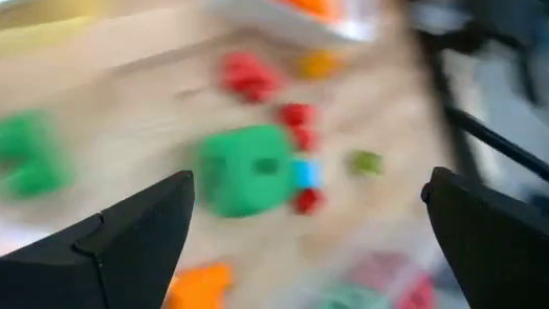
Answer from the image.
Suppose a camera move to centre the yellow tub seen at column 41, row 20 is too large. Which side of centre will the yellow tub seen at column 41, row 20 end up on, right or left? Answer in JSON.
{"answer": "right"}
To blur out the part of the yellow tub seen at column 41, row 20 for privacy, which half of the image should I blur, right or left? Answer in JSON.
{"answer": "left"}
